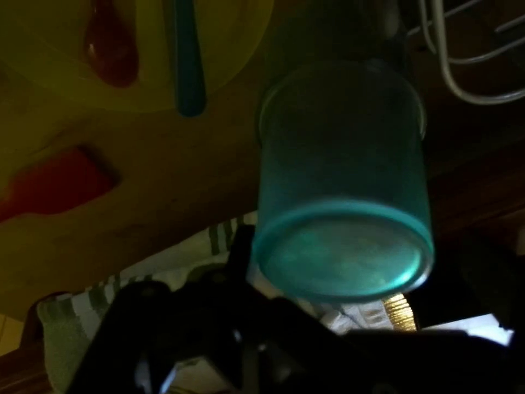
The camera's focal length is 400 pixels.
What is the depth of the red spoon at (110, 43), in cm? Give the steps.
True span ≈ 3.5 cm
Edge pixels: (84, 50), (134, 37)
Span in pixels = √((134 - 84)² + (50 - 37)²) = 52 px
Distance from the camera = focal length · true span / span in pixels = 400 · 3.5 / 52 = 26.9 cm
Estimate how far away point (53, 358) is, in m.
0.29
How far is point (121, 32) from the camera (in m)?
0.27
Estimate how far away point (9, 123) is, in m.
0.30
